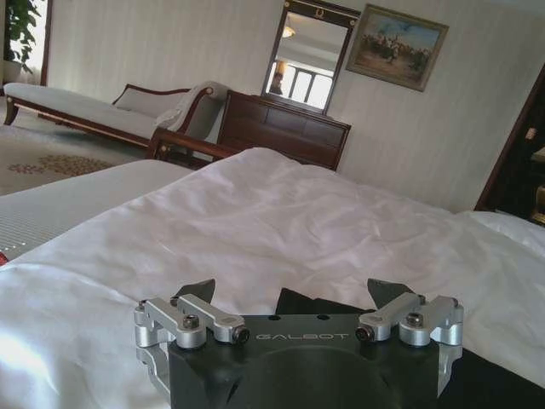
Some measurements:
Along the camera's viewing axis, the spot at pixel (77, 206) is 92 cm out.
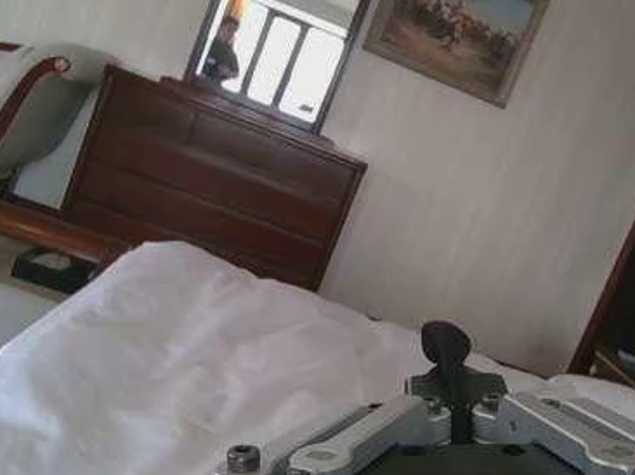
Along the camera's viewing axis, the spot at pixel (606, 342) is 364 cm out.
